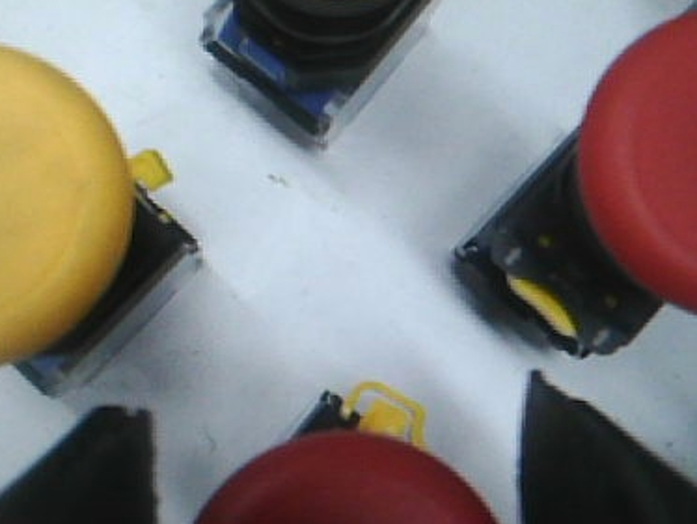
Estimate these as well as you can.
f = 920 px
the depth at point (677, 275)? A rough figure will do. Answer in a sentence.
Seen from the camera, point (677, 275) lies at a depth of 4 inches.

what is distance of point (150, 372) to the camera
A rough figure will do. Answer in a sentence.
From the viewpoint of this photo, point (150, 372) is 7 inches away.

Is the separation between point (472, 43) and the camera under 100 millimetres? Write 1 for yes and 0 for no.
0

